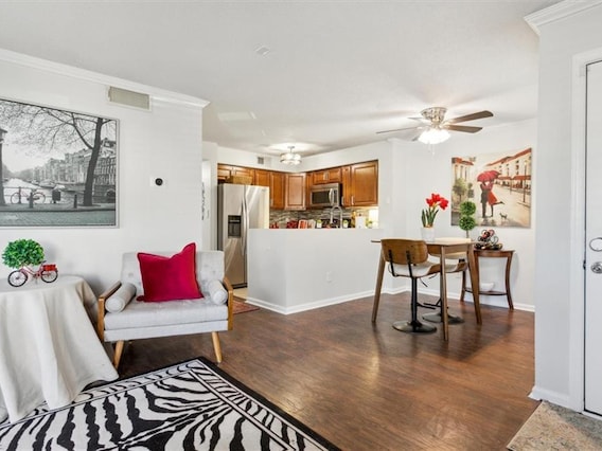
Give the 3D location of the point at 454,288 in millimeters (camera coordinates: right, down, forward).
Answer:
(2285, 940, 5080)

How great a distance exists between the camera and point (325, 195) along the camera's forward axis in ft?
20.5

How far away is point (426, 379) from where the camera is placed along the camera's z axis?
95.3 inches

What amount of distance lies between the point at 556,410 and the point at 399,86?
2773mm

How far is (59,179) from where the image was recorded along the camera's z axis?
287cm

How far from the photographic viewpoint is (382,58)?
2.73m

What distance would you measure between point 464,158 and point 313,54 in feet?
10.5

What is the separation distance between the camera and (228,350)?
2969mm

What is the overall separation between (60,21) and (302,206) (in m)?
4.86

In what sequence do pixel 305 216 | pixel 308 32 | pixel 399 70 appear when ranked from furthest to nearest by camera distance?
pixel 305 216 → pixel 399 70 → pixel 308 32

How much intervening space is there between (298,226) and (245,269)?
1198 millimetres

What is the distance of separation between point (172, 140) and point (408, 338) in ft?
10.0

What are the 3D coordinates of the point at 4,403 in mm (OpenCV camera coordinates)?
(-1729, 1042, 2013)

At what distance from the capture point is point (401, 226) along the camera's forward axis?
5384 millimetres

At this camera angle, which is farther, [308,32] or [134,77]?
[134,77]

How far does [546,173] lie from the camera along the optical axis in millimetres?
2120

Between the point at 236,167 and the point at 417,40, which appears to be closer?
the point at 417,40

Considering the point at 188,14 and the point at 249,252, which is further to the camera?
the point at 249,252

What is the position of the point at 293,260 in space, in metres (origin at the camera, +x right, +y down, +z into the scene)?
(-0.10, 0.44, 4.28)

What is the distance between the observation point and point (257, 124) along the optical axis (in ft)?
14.8

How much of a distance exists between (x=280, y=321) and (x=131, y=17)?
3063mm

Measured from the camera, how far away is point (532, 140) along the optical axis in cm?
429

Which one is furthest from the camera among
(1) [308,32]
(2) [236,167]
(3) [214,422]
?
(2) [236,167]
